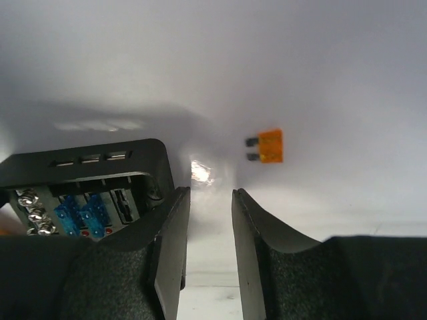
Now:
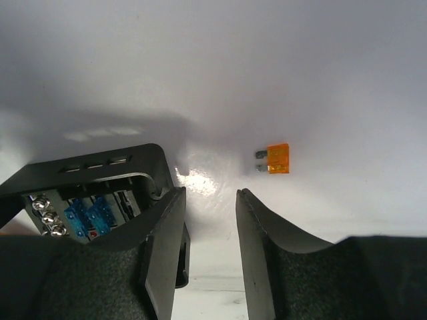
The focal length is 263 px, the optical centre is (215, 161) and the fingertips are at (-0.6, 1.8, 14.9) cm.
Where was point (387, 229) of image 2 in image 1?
[375, 223]
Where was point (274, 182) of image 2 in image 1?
[266, 171]
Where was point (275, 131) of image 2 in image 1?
[271, 117]
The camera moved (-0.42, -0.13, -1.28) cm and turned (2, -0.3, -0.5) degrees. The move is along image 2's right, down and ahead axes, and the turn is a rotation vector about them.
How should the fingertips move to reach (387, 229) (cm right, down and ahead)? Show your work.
In image 1: (375, 223)
Lens distortion: small
Without the rotation = (375, 223) rotated by (-2, 0.3, 0.5) degrees = (378, 234)
Parallax in x = 378 - 387 = -9 px, too small to triangulate
Estimated depth ≈ 18.7 cm
Right of the camera ≈ 12.4 cm
Down from the camera ≈ 4.8 cm
Offset = (right, down, depth) - fingertips = (12.4, 4.8, 18.7) - (-0.6, 1.8, 14.9) = (13.0, 3.0, 3.8) cm
Between the fingers? no
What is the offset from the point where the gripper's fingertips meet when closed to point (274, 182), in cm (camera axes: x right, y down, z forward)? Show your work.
In image 1: (266, 171)
Lens distortion: small
Without the rotation = (266, 171) rotated by (-2, 0.3, 0.5) degrees = (267, 181)
Parallax in x = 267 - 274 = -7 px, too small to triangulate
Estimated depth ≈ 16.5 cm
Right of the camera = (x - centre x) × depth / focal length = (274 - 215) × 16.5 / 263 = 3.7 cm
Down from the camera = (y - centre y) × depth / focal length = (182 - 161) × 16.5 / 263 = 1.3 cm
Offset = (right, down, depth) - fingertips = (3.7, 1.3, 16.5) - (-0.6, 1.8, 14.9) = (4.3, -0.5, 1.6) cm
Between the fingers? maybe
